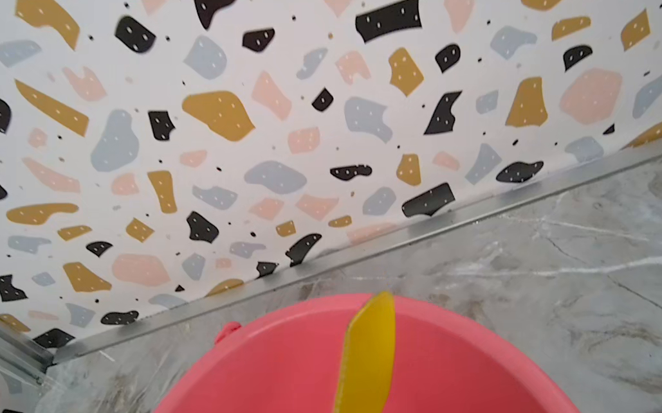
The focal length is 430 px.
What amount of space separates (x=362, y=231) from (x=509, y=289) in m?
0.170

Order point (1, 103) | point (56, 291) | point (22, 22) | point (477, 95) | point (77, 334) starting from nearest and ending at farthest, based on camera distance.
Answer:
point (22, 22), point (1, 103), point (477, 95), point (56, 291), point (77, 334)

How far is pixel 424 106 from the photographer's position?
421 mm

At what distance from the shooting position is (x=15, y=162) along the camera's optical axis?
38.0 centimetres

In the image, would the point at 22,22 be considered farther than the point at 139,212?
No

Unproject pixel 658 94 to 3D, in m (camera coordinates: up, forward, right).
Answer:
(0.098, 0.454, 0.317)

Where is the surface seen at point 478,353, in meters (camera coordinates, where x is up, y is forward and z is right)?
(-0.060, 0.182, 0.062)

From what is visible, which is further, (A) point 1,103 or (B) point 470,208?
(B) point 470,208

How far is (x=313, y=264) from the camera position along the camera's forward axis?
1.620 feet

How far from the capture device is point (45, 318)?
499 mm

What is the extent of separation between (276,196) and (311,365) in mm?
237

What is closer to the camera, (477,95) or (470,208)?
(477,95)

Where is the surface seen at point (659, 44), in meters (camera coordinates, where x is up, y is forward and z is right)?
(0.131, 0.422, 0.291)

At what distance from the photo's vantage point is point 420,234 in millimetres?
468

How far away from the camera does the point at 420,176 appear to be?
468 mm

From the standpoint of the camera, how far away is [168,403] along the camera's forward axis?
20.7cm

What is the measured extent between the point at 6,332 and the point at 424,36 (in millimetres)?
550

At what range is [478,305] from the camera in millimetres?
389

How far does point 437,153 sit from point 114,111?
12.01 inches

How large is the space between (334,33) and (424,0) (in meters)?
0.074

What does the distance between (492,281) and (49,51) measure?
411 millimetres

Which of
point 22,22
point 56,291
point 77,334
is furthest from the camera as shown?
point 77,334

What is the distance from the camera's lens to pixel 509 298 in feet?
1.268
